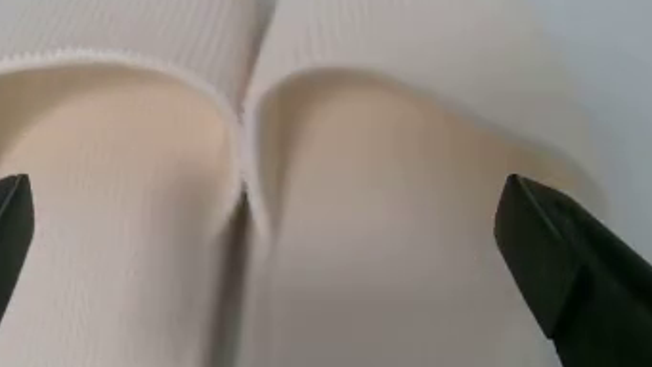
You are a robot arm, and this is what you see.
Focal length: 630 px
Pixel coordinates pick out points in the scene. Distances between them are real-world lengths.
(1) Quick check: how far is the spot at pixel (125,239) from the spot at pixel (209,134)? No need to be exact.
Solution: That's roughly 5 cm.
(2) Please tell me the depth of the spot at pixel (614,148) as seen from the camera. No need to be exact.
Solution: Roughly 24 cm from the viewpoint.
(3) I want to know how far the spot at pixel (20,44) is from the camera. No need to be exact.
Solution: Roughly 16 cm.
(4) Estimate the camera's range to the spot at pixel (549,8). No need to be exact.
Solution: Around 28 cm.
(5) Let me know whether the spot at pixel (48,44) is farther from the camera than 26 cm.
Solution: No
(6) Could you estimate how far the spot at pixel (83,366) is from the camera? No need to be exact.
Solution: The camera is 17 cm from the spot at pixel (83,366).
(7) Please report the distance between the lens and the spot at pixel (209,134). No need to be exact.
Solution: Maybe 21 cm.
(8) what depth is the spot at pixel (125,239) at
No need to be exact.
Solution: 20 cm, roughly.
